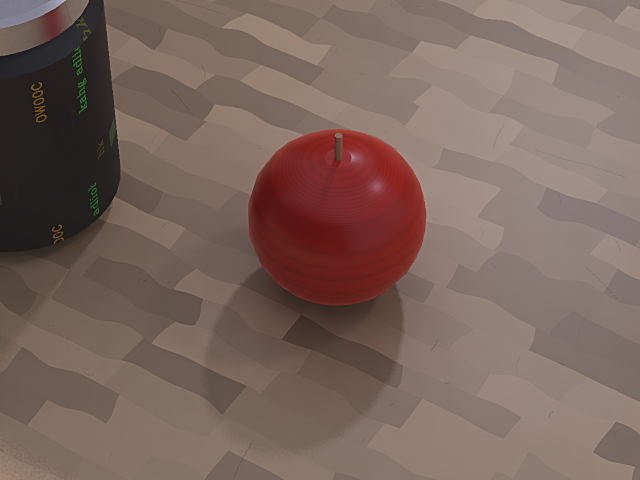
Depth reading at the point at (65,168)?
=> about 61 centimeters
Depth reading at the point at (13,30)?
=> about 56 centimeters
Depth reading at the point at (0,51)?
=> about 56 centimeters
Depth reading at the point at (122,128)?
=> about 68 centimeters
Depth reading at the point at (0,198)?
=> about 61 centimeters
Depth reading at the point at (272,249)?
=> about 59 centimeters
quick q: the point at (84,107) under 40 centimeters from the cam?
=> nope
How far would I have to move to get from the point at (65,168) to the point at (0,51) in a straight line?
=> about 6 centimeters
